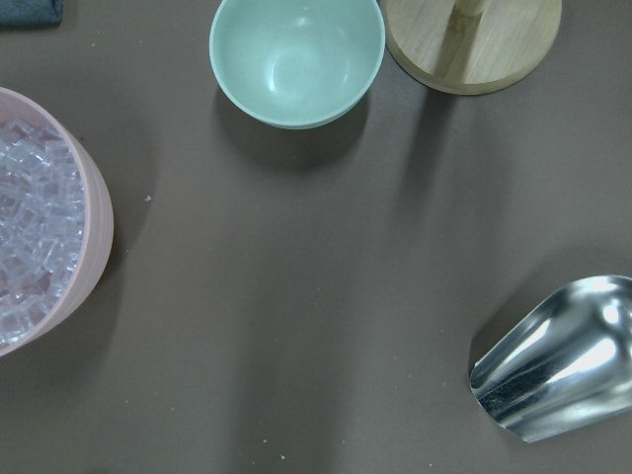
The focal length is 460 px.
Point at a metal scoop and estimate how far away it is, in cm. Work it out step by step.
Pixel: (556, 377)
Edge pixels: (541, 303), (582, 426)
Size in pixels = √((582 - 541)² + (426 - 303)²) = 130 px
True size ≈ 9.8 cm
Depth = focal length · true size / size in pixels = 460 · 9.8 / 130 = 34.7 cm
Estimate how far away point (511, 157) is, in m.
0.379
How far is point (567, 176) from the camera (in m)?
0.374
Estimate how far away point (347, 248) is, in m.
0.384
